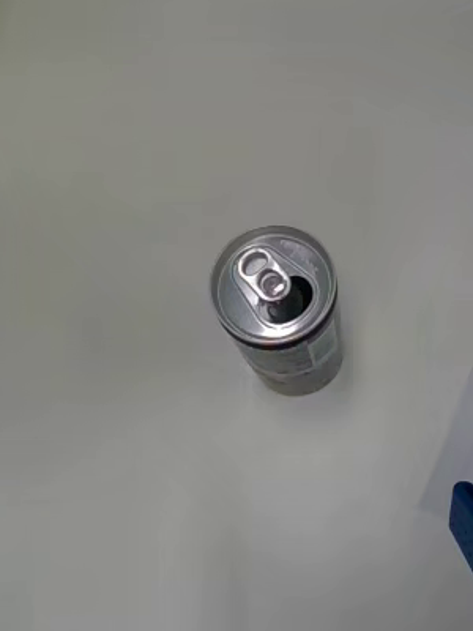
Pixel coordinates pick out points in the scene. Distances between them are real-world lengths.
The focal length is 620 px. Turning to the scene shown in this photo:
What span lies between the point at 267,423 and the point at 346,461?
0.154ft

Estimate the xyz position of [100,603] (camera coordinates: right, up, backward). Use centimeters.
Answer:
(-7.3, -15.5, -32.6)

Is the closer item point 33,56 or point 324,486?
point 324,486

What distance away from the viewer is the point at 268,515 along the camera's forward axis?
1.064ft

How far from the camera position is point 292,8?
1.410 feet

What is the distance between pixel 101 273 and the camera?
0.392m

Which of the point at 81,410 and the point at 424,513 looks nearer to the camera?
the point at 424,513

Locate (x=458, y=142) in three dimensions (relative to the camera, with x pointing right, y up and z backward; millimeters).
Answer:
(132, 103, -373)

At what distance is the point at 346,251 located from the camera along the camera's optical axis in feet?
1.195

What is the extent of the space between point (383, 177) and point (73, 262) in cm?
20.1

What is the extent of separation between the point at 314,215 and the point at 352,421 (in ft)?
0.414

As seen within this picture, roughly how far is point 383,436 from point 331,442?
0.027m

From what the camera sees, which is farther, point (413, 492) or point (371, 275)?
point (371, 275)

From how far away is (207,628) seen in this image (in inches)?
12.27

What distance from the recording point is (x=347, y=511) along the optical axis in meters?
0.317

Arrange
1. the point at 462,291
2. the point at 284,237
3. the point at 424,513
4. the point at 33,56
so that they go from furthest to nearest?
the point at 33,56
the point at 462,291
the point at 424,513
the point at 284,237

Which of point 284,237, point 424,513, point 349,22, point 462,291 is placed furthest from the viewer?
point 349,22

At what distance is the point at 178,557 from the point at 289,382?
113 millimetres

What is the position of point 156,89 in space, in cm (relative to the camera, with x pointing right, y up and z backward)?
(-5.5, 15.6, -43.0)

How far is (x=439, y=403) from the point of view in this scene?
32.6cm

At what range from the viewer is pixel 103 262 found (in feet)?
1.295

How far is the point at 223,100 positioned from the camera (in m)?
0.417

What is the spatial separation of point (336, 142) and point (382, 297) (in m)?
0.106
